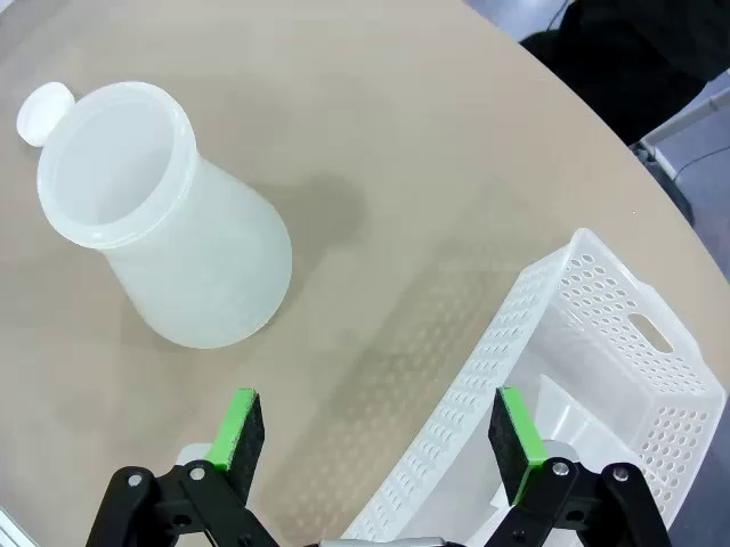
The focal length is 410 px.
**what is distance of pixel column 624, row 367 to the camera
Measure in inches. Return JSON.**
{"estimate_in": 11.7}

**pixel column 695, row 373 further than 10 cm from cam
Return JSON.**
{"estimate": true}

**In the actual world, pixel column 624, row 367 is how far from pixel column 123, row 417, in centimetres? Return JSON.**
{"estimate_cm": 38.5}

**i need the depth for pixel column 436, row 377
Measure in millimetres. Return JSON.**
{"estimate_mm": 270}

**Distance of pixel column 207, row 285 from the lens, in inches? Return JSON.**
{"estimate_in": 6.4}

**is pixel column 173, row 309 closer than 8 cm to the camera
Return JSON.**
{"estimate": false}

